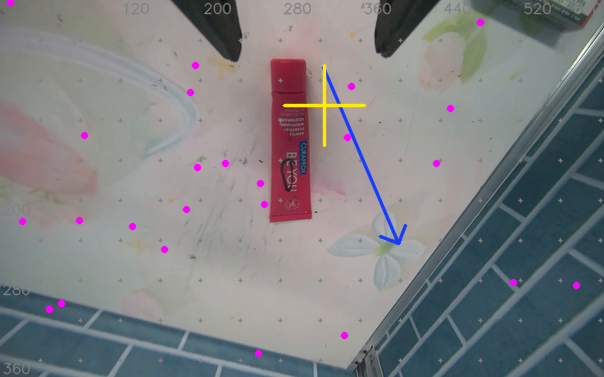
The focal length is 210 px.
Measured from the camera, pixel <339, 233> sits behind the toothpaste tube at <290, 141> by 6 cm.
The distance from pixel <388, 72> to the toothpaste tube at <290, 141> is 11 cm.
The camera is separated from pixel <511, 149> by 23 cm.
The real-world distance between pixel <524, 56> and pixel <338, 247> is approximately 25 cm.
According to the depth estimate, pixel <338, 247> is 26 cm from the camera.
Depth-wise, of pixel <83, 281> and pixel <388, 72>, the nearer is pixel <388, 72>.
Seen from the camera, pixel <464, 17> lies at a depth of 18 cm.
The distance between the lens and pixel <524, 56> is 19 cm.
